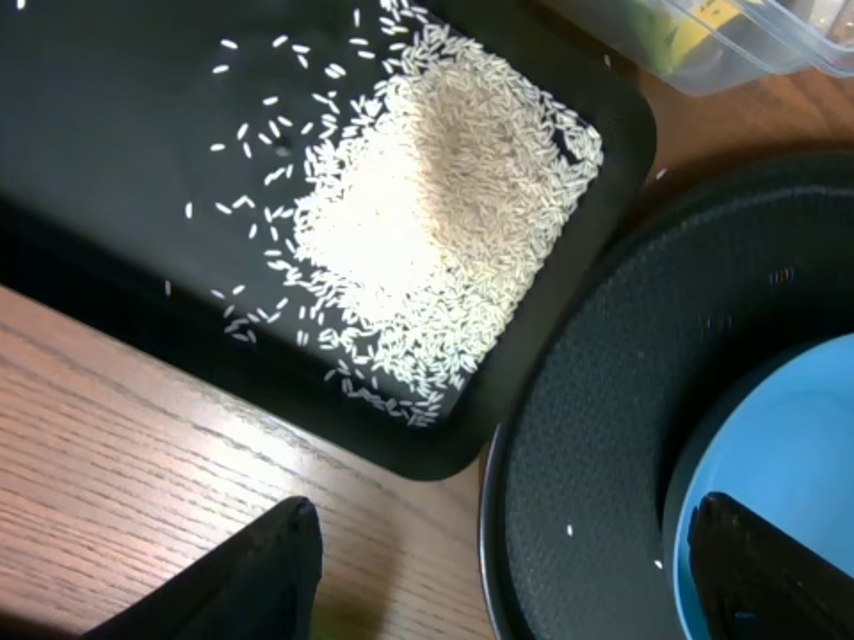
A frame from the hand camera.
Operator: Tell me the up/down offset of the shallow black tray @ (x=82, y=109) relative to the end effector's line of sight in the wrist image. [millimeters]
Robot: up by 47
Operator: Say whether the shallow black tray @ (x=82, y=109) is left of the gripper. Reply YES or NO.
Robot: YES.
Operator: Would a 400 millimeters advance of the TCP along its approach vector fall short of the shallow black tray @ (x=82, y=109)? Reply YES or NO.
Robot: NO.
